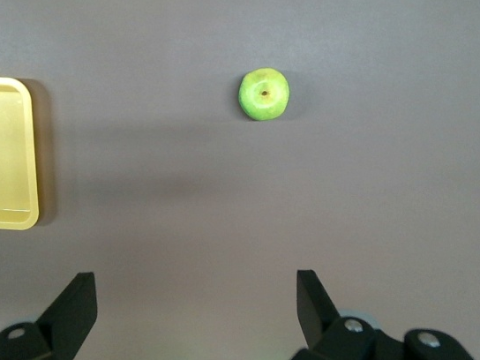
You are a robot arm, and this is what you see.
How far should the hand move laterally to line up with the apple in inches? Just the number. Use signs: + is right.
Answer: 3.2
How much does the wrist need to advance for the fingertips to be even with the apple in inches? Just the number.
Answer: 13.7
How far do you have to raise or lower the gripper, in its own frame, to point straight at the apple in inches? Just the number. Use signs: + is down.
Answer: -4.4
